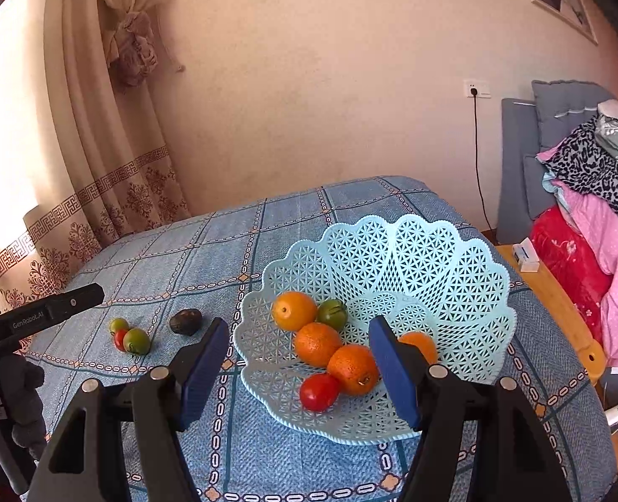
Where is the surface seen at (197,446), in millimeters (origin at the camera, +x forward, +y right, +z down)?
(153, -90, 161)

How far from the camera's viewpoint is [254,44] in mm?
826

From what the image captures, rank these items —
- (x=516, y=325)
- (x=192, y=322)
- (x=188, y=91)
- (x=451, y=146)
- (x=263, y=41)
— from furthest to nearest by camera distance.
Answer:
1. (x=451, y=146)
2. (x=188, y=91)
3. (x=263, y=41)
4. (x=192, y=322)
5. (x=516, y=325)

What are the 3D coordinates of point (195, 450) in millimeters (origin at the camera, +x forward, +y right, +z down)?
(150, -91, 164)

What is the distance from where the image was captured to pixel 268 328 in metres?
0.21

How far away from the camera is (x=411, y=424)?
0.205ft

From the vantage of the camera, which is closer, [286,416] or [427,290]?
[286,416]

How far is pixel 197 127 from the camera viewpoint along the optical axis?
101.1cm

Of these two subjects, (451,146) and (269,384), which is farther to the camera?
(451,146)

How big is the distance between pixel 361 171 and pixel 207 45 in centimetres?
93.1

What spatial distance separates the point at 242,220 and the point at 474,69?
1.33m

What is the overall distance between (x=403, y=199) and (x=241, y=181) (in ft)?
3.05

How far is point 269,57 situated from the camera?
2.848 feet

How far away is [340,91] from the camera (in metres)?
0.96

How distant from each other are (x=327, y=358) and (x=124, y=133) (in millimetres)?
948

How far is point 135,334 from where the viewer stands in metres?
0.24

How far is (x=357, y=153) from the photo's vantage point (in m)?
1.11

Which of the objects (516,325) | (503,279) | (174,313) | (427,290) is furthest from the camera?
(174,313)

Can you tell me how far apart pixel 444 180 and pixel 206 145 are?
118.7 cm

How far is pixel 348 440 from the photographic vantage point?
10.3 cm

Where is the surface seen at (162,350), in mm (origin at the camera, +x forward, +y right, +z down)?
(249, -169, 116)

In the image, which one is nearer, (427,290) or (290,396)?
(290,396)

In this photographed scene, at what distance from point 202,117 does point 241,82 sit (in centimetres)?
23.9
